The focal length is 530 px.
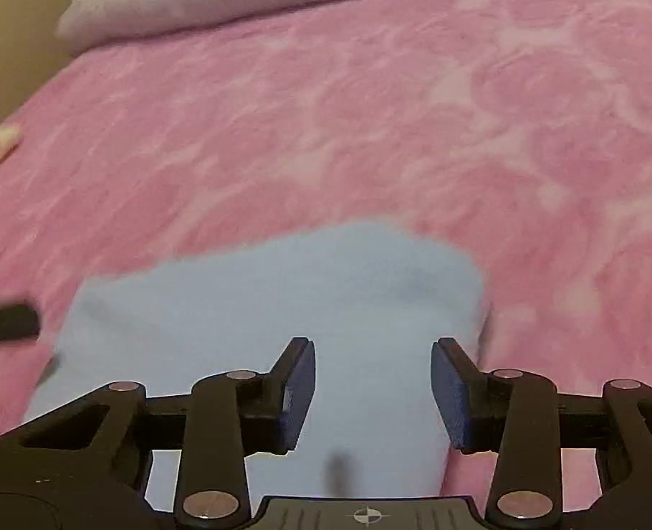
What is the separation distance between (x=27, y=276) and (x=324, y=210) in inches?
11.72

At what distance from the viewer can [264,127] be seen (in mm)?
509

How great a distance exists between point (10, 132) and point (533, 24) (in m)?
0.768

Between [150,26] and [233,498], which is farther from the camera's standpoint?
[150,26]

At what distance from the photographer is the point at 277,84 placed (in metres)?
0.574

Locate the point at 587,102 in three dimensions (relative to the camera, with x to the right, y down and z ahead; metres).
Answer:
(0.204, -0.125, 0.370)

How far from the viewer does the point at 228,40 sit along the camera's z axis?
75.4 centimetres

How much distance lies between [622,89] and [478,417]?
1.266 feet

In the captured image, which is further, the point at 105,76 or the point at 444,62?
the point at 105,76

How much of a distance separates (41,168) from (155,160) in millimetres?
232

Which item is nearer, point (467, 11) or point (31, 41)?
point (467, 11)

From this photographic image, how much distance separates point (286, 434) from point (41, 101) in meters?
1.038

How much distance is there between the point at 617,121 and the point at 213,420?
1.218 ft

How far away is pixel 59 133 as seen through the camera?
0.735 meters

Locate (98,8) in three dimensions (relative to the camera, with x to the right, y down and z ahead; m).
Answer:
(-0.485, -0.518, 0.953)

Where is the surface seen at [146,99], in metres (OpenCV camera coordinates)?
(-0.254, -0.225, 0.695)

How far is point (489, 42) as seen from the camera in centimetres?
48.6

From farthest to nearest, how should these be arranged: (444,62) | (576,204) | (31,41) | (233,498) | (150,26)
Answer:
(31,41) → (150,26) → (444,62) → (576,204) → (233,498)

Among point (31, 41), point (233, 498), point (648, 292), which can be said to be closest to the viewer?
point (233, 498)

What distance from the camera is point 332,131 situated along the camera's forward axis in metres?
0.462

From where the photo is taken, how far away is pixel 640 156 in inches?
12.18

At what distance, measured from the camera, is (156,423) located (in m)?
0.087

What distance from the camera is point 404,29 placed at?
22.31 inches
